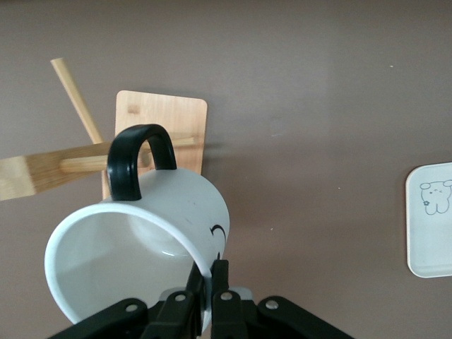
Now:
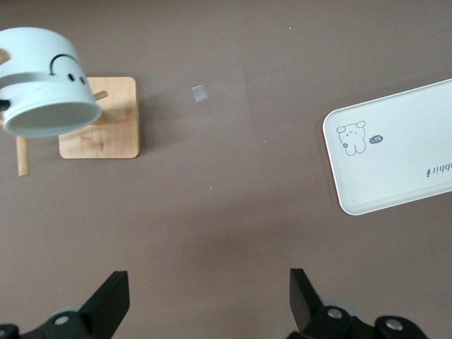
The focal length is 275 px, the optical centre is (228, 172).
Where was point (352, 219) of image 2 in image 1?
[416, 281]
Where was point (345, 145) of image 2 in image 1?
[426, 203]
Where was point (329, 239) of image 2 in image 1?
[388, 296]
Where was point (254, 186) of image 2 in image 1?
[319, 233]
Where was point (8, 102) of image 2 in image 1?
moved
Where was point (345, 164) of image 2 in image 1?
[422, 223]
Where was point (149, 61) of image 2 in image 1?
[225, 83]
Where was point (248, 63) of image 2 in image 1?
[337, 100]
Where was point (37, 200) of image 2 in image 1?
hidden
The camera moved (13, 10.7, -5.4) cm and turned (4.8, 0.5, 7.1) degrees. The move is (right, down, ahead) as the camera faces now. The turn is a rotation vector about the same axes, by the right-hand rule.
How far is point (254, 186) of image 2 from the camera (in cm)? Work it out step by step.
In image 1: (319, 233)
Lens distortion: small
Corrected for the turn = (319, 233) rotated by (-4.8, -0.5, -7.1) degrees = (327, 245)
Disparity in x = 327 - 254 = 73 px
Pixels from centre = 327 - 228 = 99 px
Depth = (focal length * move right - pixels from centre * move ahead) / disparity = (275 * 13 - 99 * (-5.4)) / 73 = (3575 - (-534.6)) / 73 = 4109.6 / 73 = 56.3 cm
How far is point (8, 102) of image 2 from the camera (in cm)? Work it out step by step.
In image 1: it moved, so can't triangulate
Depth by eye: about 26.6 cm
